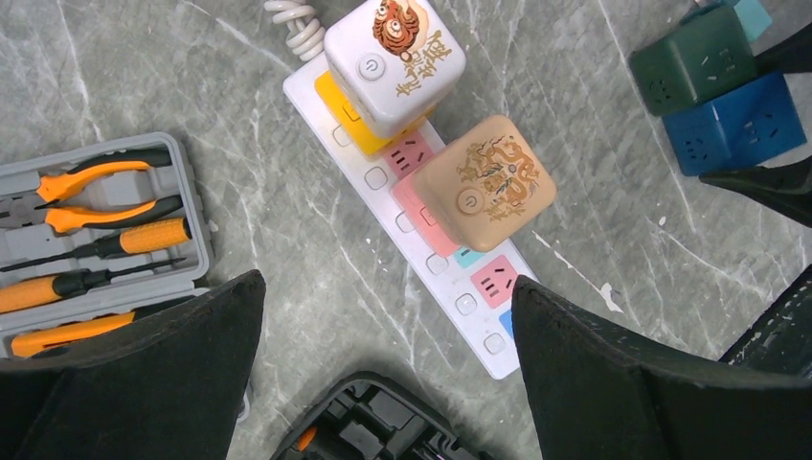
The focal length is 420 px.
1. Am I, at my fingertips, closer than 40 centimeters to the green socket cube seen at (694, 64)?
yes
